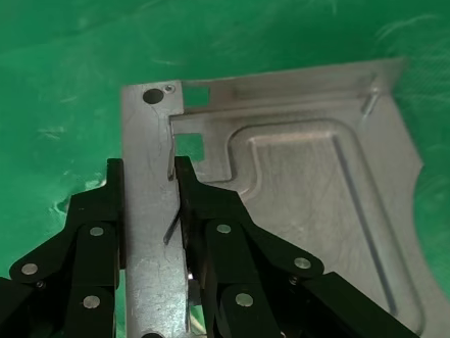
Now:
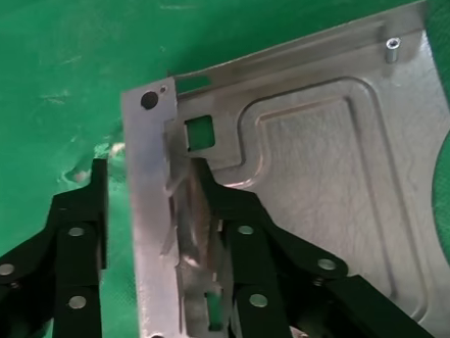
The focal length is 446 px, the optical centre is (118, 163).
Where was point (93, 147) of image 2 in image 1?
[84, 182]
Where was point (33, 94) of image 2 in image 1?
[31, 128]
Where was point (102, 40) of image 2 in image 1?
[98, 84]
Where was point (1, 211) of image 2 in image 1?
out of view
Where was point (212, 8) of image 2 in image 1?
[198, 67]
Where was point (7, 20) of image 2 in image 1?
[10, 56]
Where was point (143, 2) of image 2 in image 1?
[137, 54]
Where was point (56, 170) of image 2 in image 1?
[49, 199]
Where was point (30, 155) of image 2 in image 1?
[25, 184]
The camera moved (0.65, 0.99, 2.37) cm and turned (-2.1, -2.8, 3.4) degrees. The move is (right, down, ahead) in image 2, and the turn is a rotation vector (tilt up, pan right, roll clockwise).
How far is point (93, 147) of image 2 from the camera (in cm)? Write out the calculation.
Same point in image 1: (84, 182)
Lens distortion: small
Corrected for the turn = (84, 182) rotated by (2.1, 2.8, -3.4) degrees = (107, 167)
Parallax in y = 167 − 147 = 20 px
Pixels from centre = 167 − 163 = 4 px
Depth = (focal length × move down − pixels from centre × move ahead) / parallax = (446 × 0.99 − 4 × 2.37) / 20 = (441.54 − 9.48) / 20 = 432.06 / 20 = 21.6 cm
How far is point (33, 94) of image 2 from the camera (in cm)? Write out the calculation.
Same point in image 1: (31, 128)
Lens distortion: small
Corrected for the turn = (31, 128) rotated by (2.1, 2.8, -3.4) degrees = (51, 116)
Parallax in y = 116 − 94 = 22 px
Pixels from centre = 116 − 163 = -47 px
Depth = (focal length × move down − pixels from centre × move ahead) / parallax = (446 × 0.99 − (-47) × 2.37) / 22 = (441.54 − (-111.39)) / 22 = 552.93 / 22 = 25.1 cm
